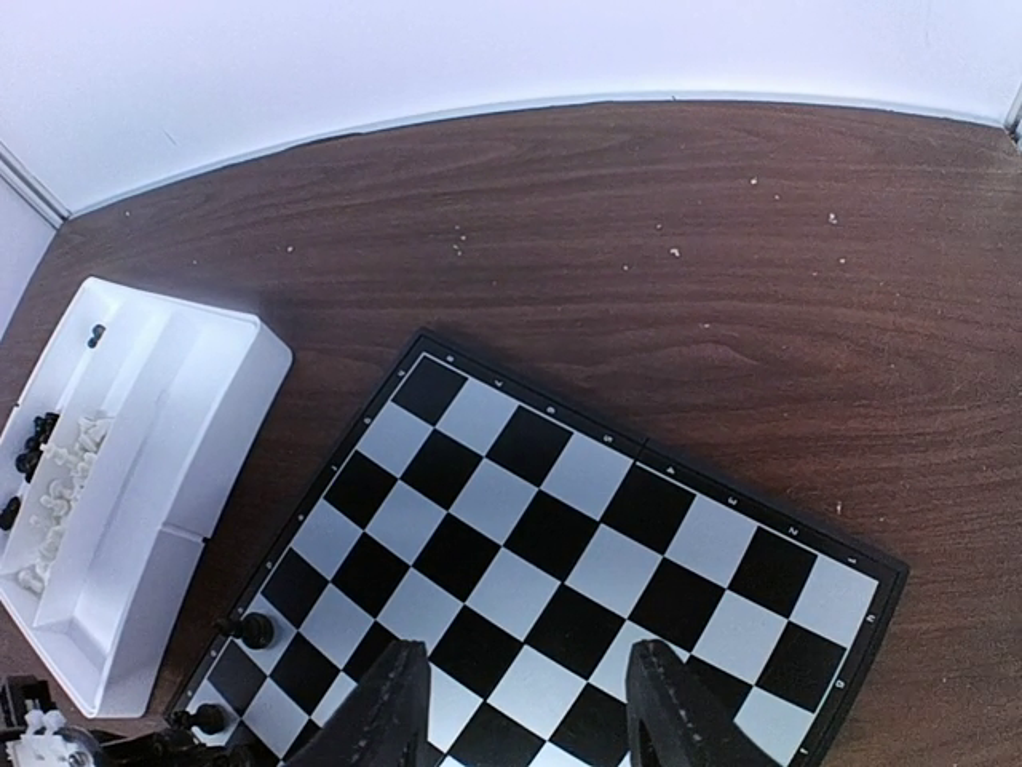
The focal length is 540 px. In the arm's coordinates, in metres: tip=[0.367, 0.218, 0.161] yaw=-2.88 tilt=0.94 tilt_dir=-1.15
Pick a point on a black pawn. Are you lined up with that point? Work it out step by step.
Black pawn: at (253, 630)
Where the gripper would land if it went straight down: (596, 659)
Offset right in the image ≈ -0.170 m
Offset up in the image ≈ 0.007 m
Image right, in the arm's axes = (cos(yaw), sin(yaw)) = (cos(-2.88), sin(-2.88)) = (-0.966, -0.259)
Image up, in the arm's axes = (-sin(yaw), cos(yaw)) = (0.259, -0.966)
Move = offset right × image right + offset up × image up = -0.170 × (-0.966, -0.259) + 0.007 × (0.259, -0.966) = (0.166, 0.037) m
New position = tip + move = (0.367, 0.218) + (0.166, 0.037) = (0.533, 0.255) m
Length of the move = √(0.166² + 0.037²) = 0.170 m
Lined up (within 0.02 m)? 0.170 ≥ 0.02, so no
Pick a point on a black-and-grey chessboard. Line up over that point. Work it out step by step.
Black-and-grey chessboard: at (484, 523)
Where the gripper would land if it went straight down: (596, 659)
Offset right in the image ≈ -0.048 m
Offset up in the image ≈ 0.065 m
Image right, in the arm's axes = (cos(yaw), sin(yaw)) = (cos(-2.88), sin(-2.88)) = (-0.966, -0.259)
Image up, in the arm's axes = (-sin(yaw), cos(yaw)) = (0.259, -0.966)
Move = offset right × image right + offset up × image up = -0.048 × (-0.966, -0.259) + 0.065 × (0.259, -0.966) = (0.063, -0.050) m
New position = tip + move = (0.367, 0.218) + (0.063, -0.050) = (0.430, 0.168) m
Length of the move = √(0.063² + (-0.050)²) = 0.080 m
Already lined up (within 0.02 m)? 0.080 ≥ 0.02, so no
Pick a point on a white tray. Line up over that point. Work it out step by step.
White tray: at (186, 376)
Where the gripper would land if it went straight down: (596, 659)
Offset right in the image ≈ -0.282 m
Offset up in the image ≈ 0.177 m
Image right, in the arm's axes = (cos(yaw), sin(yaw)) = (cos(-2.88), sin(-2.88)) = (-0.966, -0.259)
Image up, in the arm's axes = (-sin(yaw), cos(yaw)) = (0.259, -0.966)
Move = offset right × image right + offset up × image up = -0.282 × (-0.966, -0.259) + 0.177 × (0.259, -0.966) = (0.318, -0.098) m
New position = tip + move = (0.367, 0.218) + (0.318, -0.098) = (0.685, 0.120) m
Length of the move = √(0.318² + (-0.098)²) = 0.333 m
Already lined up (within 0.02 m)? 0.333 ≥ 0.02, so no
